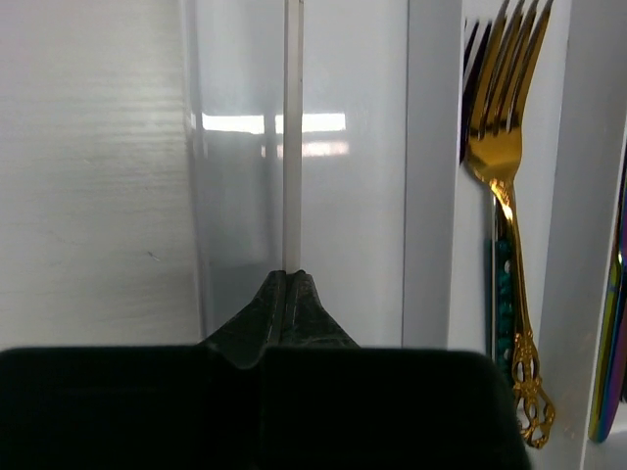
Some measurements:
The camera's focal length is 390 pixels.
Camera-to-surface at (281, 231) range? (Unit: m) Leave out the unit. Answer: 0.164
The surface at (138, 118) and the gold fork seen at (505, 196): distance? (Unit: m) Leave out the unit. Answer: 0.157
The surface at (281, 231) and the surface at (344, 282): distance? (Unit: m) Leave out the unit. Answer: 0.037
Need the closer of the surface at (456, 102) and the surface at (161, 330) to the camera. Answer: surface at (456, 102)
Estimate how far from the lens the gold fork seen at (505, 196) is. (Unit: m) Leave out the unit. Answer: 0.171
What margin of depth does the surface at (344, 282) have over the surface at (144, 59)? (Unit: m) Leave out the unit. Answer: 0.032
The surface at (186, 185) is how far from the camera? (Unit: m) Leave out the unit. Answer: 0.154
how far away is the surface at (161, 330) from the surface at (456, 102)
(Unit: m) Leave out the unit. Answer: 0.146
